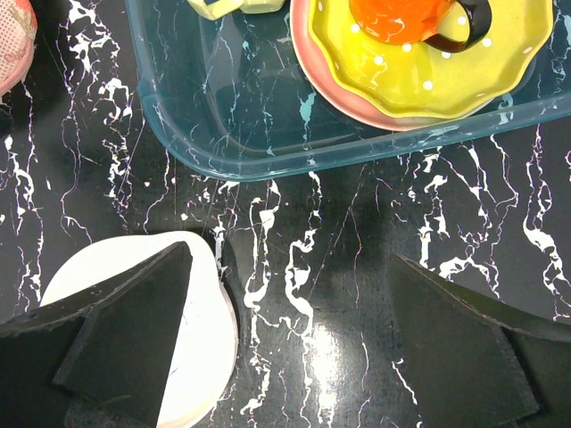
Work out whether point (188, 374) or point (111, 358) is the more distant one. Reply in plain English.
Between point (111, 358) and point (188, 374), the one that lies farther from the camera is point (188, 374).
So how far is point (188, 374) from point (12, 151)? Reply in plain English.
The segment joining point (188, 374) and point (12, 151) has a length of 28.3 centimetres.
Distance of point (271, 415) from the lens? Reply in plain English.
From the viewpoint of this photo, point (271, 415) is 32.7 centimetres away.
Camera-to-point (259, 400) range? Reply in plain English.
From the viewpoint of this photo, point (259, 400) is 32.8 centimetres away.
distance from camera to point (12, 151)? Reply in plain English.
The depth at point (12, 151) is 34.7 centimetres.
